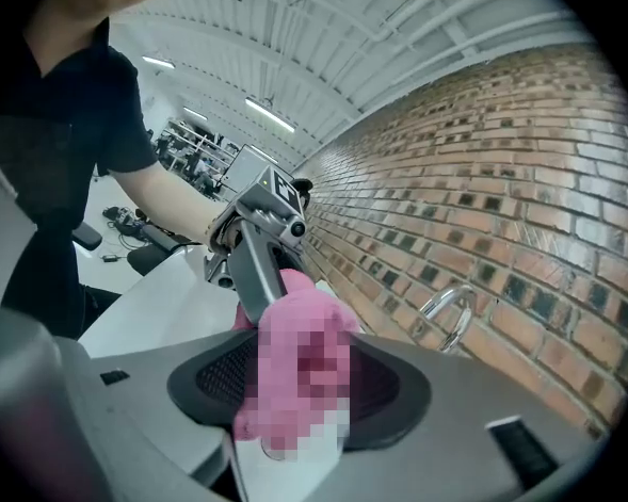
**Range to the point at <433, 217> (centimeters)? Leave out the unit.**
42.9

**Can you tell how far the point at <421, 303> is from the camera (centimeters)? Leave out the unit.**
35.3

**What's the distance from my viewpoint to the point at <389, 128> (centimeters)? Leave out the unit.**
91.3

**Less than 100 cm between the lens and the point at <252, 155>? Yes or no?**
No.

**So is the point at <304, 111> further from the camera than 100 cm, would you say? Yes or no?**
Yes.

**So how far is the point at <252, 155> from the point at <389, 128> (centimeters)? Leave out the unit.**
247.0

